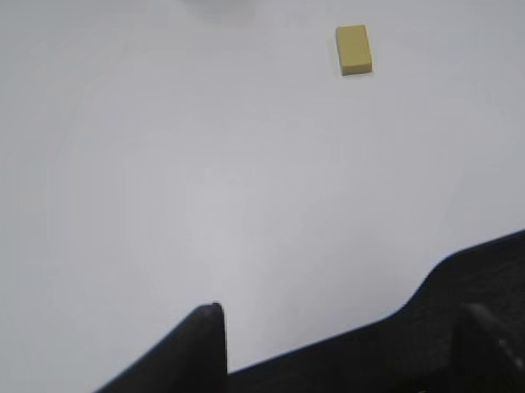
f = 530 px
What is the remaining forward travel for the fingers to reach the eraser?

about 11.2 inches

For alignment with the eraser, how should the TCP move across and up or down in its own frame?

right by 0.6 inches / up by 1.5 inches

